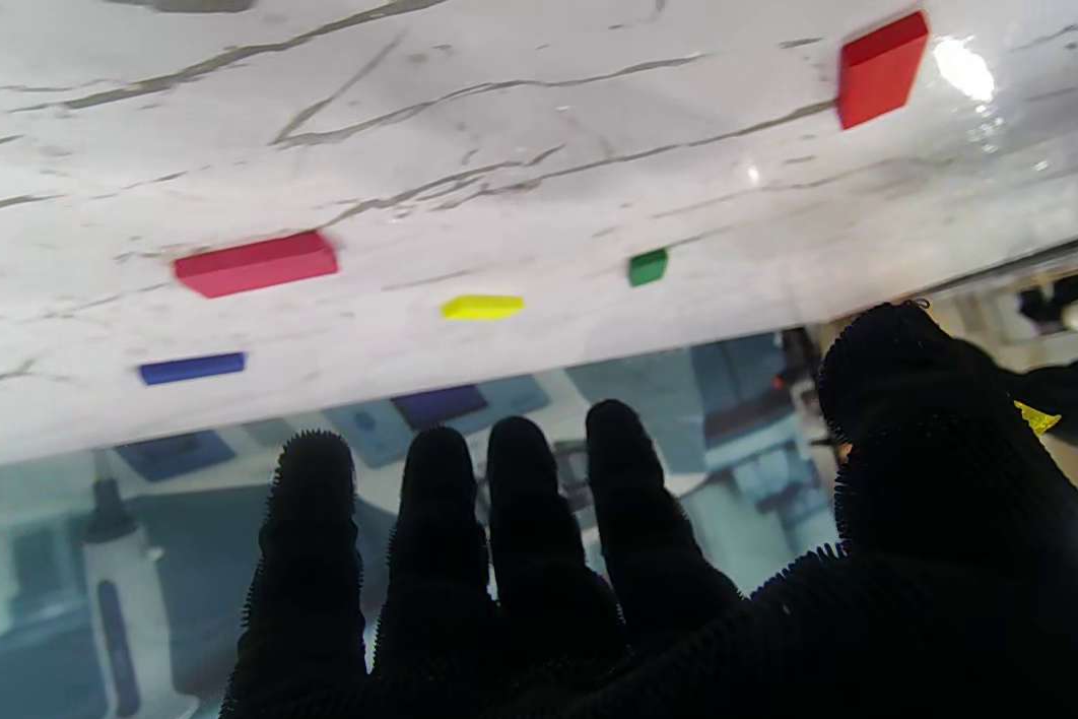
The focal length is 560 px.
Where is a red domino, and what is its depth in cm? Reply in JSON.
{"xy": [258, 265], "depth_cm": 16.5}
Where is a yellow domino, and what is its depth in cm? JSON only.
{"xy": [474, 306], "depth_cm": 28.5}
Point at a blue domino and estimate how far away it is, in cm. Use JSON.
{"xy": [222, 364], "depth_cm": 26.8}
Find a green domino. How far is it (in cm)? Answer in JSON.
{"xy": [642, 277], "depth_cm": 31.0}
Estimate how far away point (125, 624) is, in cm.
50.8
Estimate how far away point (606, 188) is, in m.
0.182
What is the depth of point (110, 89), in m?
0.091
